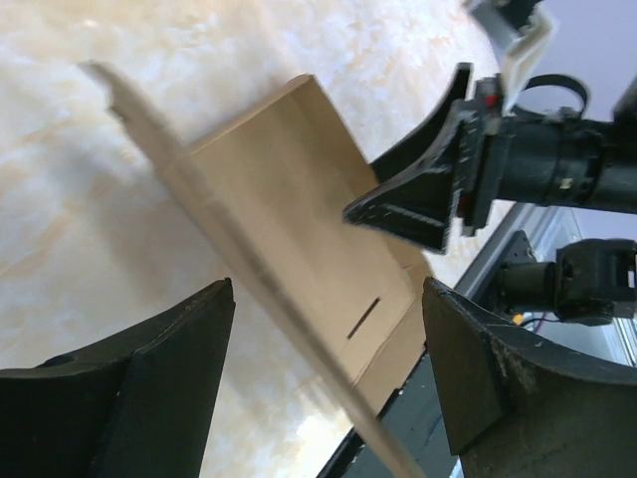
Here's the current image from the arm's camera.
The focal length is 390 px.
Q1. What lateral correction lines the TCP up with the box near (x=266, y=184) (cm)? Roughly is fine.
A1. To line the gripper up with the box, it needs to move 5 centimeters to the left.

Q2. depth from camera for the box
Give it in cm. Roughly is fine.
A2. As far as I can tell, the box is 30 centimeters from the camera.

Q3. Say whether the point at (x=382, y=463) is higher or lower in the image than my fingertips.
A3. The point at (x=382, y=463) is lower in the image.

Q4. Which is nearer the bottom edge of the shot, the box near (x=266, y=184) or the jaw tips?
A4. The jaw tips are closer to the bottom edge than the box near (x=266, y=184).

